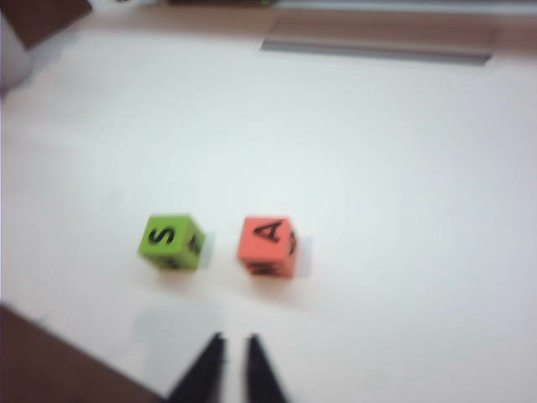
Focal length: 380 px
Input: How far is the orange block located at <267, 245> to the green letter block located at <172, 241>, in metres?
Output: The distance is about 0.107 m.
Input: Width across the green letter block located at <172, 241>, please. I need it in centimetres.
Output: 7.1 cm wide.
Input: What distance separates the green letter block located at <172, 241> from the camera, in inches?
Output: Maybe 16.3 in.
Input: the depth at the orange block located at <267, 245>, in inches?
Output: Depth: 15.1 in.
